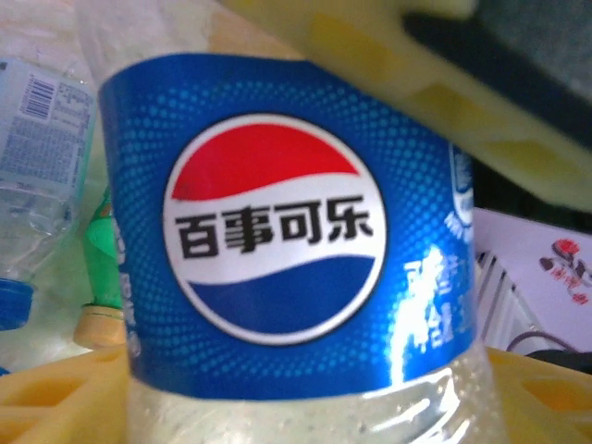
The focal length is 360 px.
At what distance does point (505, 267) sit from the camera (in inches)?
24.69

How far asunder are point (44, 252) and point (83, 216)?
6.3 centimetres

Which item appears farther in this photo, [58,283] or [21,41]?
[21,41]

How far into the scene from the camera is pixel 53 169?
19.0 centimetres

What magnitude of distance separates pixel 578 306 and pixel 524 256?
10.9 centimetres

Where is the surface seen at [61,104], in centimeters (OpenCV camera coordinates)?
(-13.4, -6.7, 20.6)

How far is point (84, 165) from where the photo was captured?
20.9 centimetres

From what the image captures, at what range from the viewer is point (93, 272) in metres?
0.20

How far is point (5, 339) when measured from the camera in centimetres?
19.3

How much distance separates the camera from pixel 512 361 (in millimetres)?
75

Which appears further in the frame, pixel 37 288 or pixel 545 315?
pixel 545 315

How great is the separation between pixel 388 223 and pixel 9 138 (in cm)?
20.8

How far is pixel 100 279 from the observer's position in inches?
7.81

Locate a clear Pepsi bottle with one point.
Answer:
(277, 250)

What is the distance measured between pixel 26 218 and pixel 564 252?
678mm

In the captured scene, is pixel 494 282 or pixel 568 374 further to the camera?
pixel 494 282

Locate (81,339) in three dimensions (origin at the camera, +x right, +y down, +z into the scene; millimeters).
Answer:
(-109, 60, 184)

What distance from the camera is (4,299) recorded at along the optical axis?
16.7 centimetres
